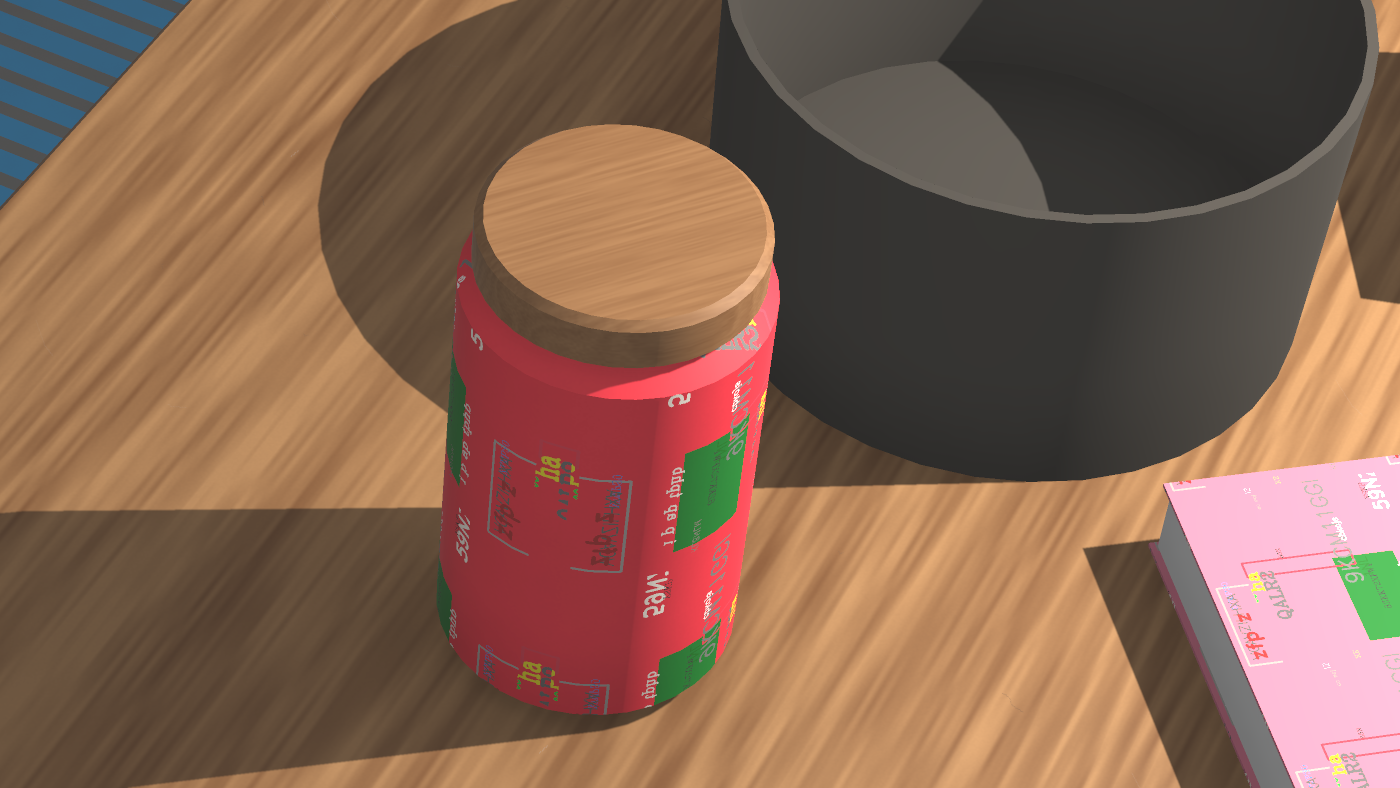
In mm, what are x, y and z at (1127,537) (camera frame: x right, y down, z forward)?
(110, 37, 1048)

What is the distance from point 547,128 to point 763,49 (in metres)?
0.067

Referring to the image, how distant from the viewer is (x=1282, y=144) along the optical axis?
111.9 centimetres

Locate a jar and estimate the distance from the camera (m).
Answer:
(604, 417), 0.909 m

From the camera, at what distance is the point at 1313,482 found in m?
1.035

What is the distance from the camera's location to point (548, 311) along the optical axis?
896 millimetres

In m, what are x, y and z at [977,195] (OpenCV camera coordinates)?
(0.077, -0.055, 1.129)

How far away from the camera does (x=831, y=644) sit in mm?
1014

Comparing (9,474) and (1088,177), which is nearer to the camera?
(9,474)

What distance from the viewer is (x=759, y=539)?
103.6 cm

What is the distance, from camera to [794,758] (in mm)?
987

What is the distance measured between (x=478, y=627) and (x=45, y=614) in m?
0.109

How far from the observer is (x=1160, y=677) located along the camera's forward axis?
3.333 ft

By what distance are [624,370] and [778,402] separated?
0.170 meters

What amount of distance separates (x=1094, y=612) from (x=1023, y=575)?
2.1cm

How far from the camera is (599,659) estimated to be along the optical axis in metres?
0.969

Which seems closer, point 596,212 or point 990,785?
point 596,212

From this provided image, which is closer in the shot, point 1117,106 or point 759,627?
point 759,627
